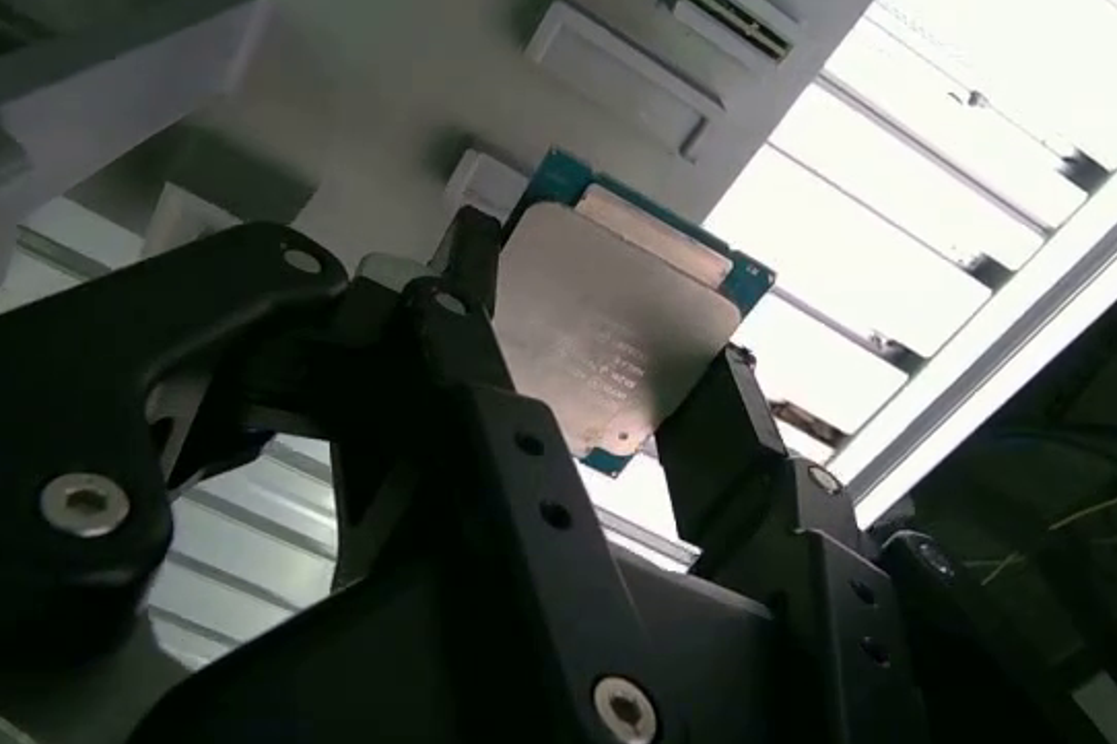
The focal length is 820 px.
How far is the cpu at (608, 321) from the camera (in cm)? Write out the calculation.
Physical span ≈ 4.2 cm
Opposite edges: (500, 249), (696, 380)
Span in pixels = √((696 − 500)² + (380 − 249)²) = 236 px
Distance = focal length × physical span / span in pixels = 820 × 4.2 / 236 = 14.6 cm
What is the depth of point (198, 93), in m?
0.215
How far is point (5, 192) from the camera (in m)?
0.119
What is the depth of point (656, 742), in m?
0.060
